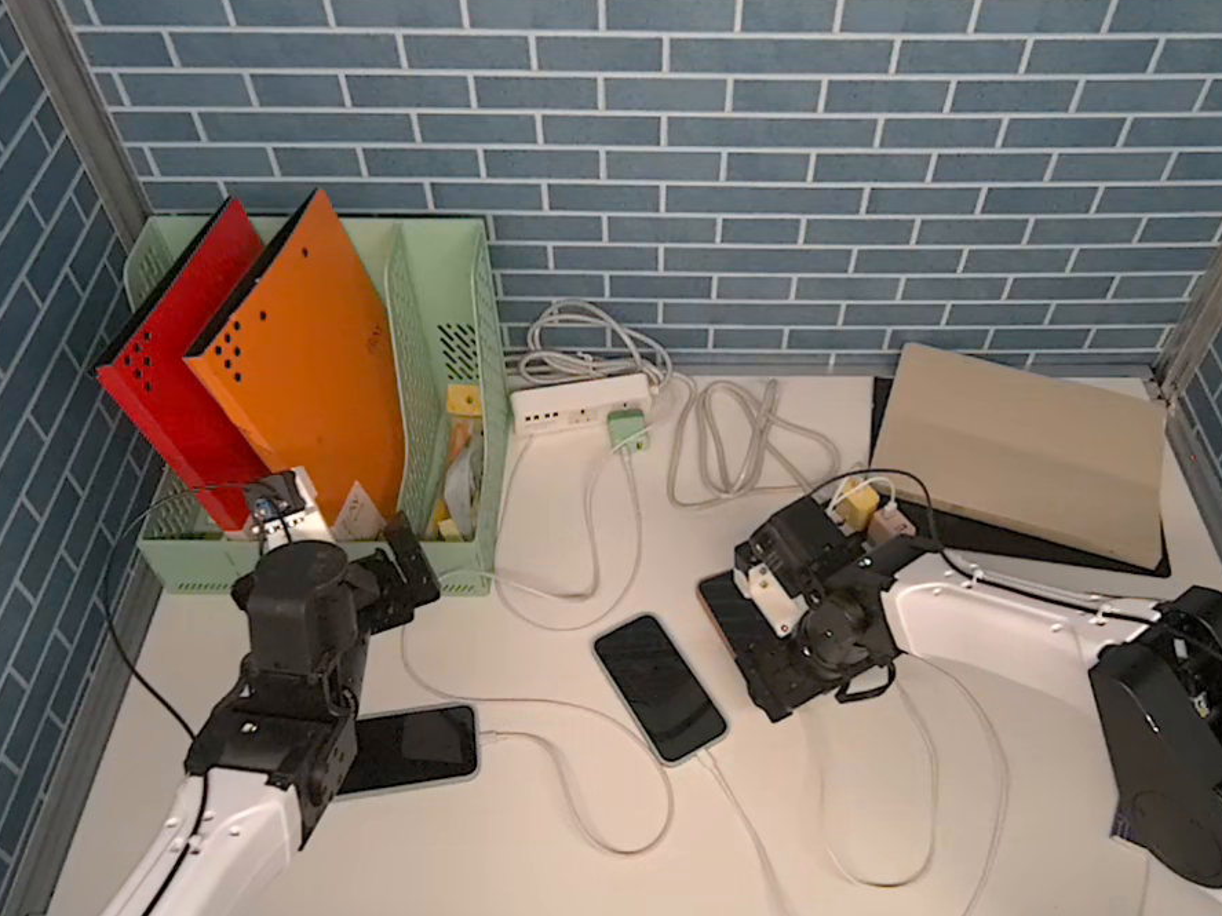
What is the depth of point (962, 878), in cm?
85.9
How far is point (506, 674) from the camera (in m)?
0.986
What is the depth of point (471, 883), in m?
0.867
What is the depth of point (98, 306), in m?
1.029
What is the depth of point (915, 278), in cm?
116.4
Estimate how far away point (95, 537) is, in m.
1.033
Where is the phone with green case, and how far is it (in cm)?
(650, 683), 96.7 cm
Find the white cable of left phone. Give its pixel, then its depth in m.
(577, 705), 0.962 m
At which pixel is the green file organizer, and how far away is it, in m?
(159, 250), 1.002 m
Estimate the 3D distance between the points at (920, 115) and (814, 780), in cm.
64.5
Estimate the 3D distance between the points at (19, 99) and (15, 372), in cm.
24.8
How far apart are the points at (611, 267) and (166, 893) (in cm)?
80.8
